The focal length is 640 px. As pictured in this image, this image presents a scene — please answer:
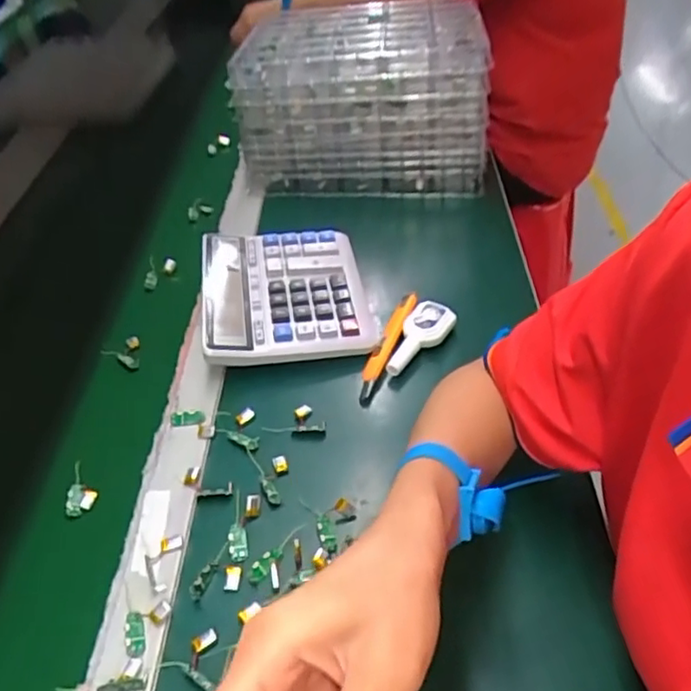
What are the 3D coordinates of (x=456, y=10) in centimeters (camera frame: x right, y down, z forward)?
(13.5, -40.6, 76.4)

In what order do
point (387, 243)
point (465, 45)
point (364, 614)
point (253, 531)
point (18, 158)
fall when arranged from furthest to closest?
point (18, 158) > point (387, 243) > point (465, 45) > point (253, 531) > point (364, 614)

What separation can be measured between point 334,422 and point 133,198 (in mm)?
655

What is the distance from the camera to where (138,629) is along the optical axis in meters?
0.42

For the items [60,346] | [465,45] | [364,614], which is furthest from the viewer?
[60,346]

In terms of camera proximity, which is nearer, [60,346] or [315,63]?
[315,63]

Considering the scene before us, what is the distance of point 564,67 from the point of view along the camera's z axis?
1021mm

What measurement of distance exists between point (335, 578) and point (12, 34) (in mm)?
1824

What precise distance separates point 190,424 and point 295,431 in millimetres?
91

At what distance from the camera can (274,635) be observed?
0.22 m

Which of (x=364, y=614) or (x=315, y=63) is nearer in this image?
(x=364, y=614)

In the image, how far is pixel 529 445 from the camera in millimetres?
395

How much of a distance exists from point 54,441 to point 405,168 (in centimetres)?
75.0

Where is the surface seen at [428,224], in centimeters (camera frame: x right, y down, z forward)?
(10.0, -14.5, 76.0)

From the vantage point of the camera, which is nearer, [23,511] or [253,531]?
[253,531]

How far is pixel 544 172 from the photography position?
1145 mm

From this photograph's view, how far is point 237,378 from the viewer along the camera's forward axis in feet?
1.83

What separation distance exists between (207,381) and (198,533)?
0.14 meters

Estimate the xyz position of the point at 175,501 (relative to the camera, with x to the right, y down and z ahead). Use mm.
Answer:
(-129, 118, 486)

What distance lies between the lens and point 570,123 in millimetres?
1096

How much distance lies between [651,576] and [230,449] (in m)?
0.32

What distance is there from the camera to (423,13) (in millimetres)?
777

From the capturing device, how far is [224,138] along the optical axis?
89.1 centimetres
